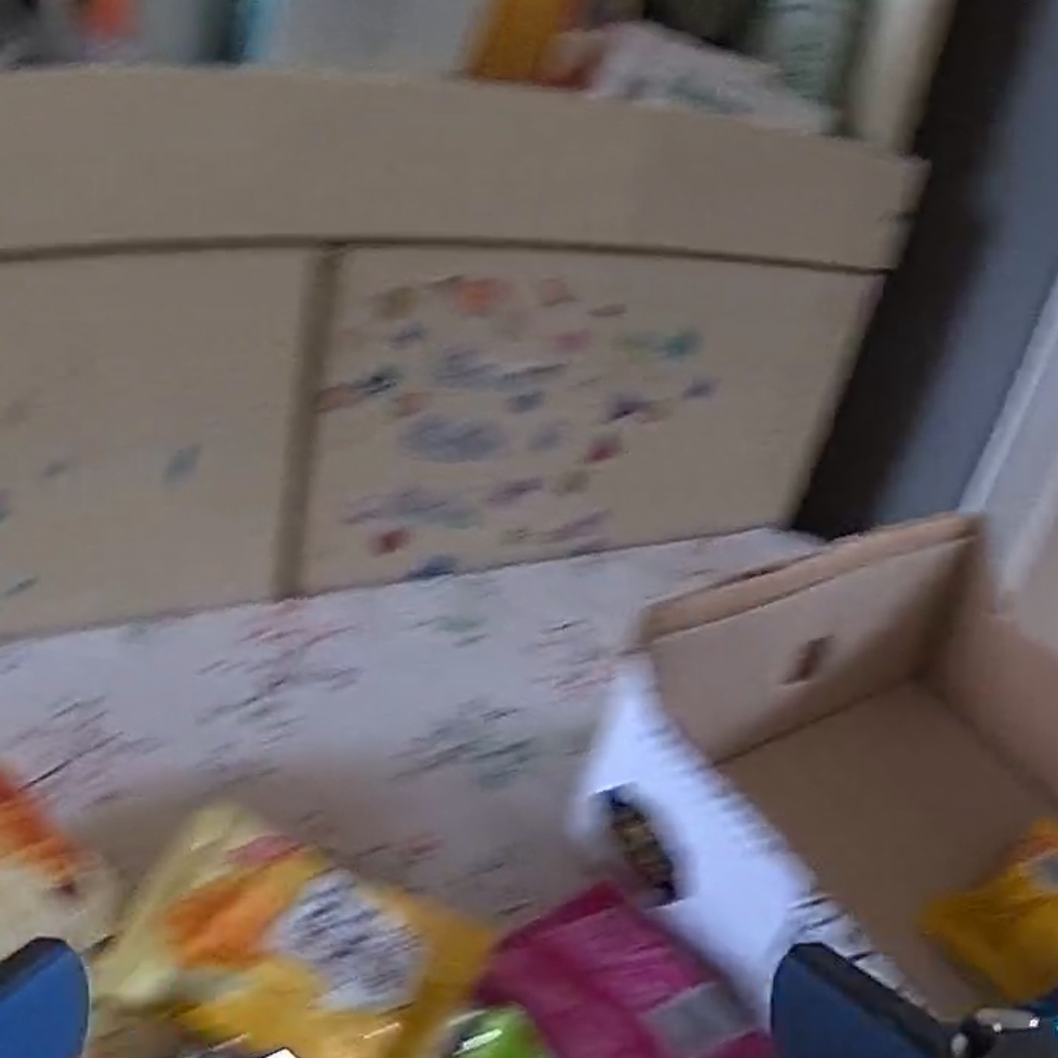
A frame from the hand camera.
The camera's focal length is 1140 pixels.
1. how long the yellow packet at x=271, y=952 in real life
3.2 inches.
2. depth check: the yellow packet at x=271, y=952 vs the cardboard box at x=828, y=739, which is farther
The cardboard box.
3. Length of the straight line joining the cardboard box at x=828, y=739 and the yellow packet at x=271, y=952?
9.7 inches.
